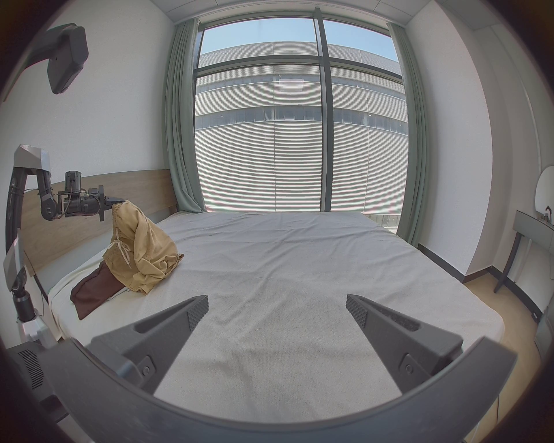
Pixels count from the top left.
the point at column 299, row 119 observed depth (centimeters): 132.3
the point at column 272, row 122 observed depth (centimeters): 132.9
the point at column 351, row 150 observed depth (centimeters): 128.6
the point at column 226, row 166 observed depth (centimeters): 144.0
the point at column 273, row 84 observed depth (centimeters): 120.8
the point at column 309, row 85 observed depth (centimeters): 121.1
